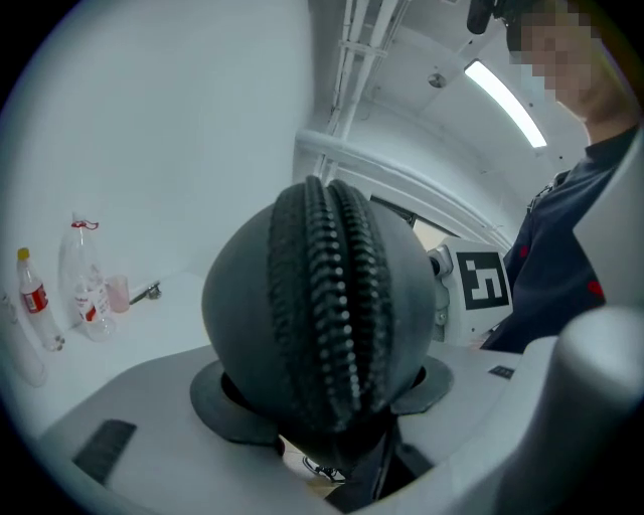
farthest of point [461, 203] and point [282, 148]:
Point [461, 203].
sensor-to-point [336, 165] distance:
1.89 m.
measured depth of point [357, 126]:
1.73 m.
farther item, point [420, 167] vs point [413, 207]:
Point [413, 207].
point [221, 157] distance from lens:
0.61 m.
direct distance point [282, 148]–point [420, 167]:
2.04 m.
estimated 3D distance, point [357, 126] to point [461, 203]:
1.91 m.
